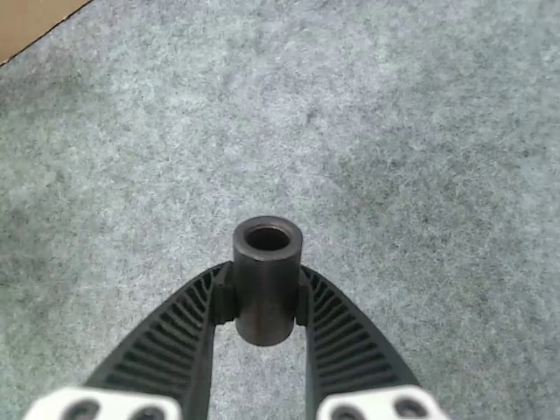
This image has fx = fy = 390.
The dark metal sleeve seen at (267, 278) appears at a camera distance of 111 millimetres.
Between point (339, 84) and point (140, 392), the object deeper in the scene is point (339, 84).
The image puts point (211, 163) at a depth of 227 millimetres.
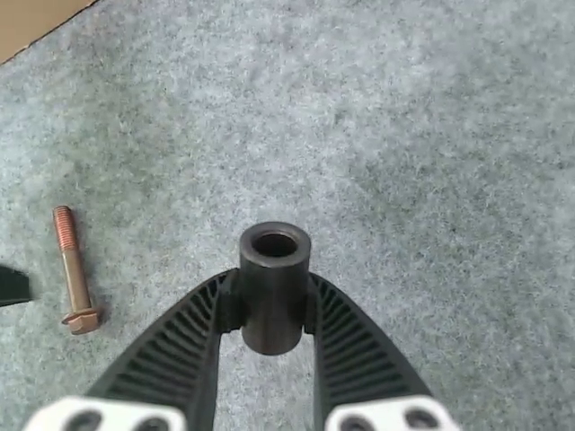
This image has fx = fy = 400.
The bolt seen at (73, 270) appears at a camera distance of 225 millimetres.
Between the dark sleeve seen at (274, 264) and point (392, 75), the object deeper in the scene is point (392, 75).
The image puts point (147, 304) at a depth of 223 millimetres.
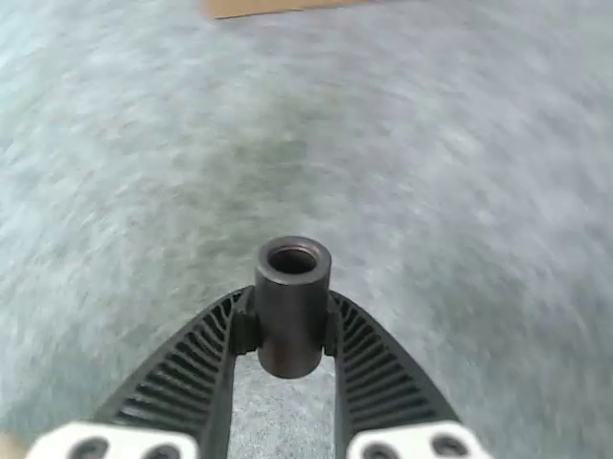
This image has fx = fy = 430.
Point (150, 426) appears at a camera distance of 79 millimetres.
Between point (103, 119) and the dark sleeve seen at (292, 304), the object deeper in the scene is point (103, 119).
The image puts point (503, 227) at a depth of 222 millimetres.
